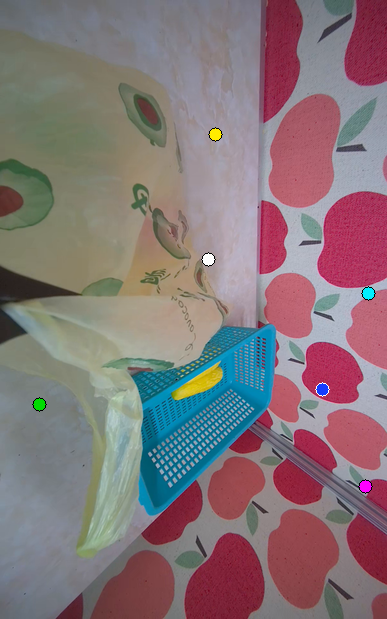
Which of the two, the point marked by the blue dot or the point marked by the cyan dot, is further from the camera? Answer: The point marked by the blue dot is further.
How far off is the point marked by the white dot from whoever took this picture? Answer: Around 0.442 m.
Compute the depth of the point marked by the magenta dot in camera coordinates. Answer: Roughly 0.605 m.
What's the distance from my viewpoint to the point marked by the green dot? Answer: Depth: 0.313 m.
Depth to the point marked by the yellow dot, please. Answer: It's roughly 0.374 m from the lens.
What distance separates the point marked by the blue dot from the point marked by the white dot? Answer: ~0.474 m
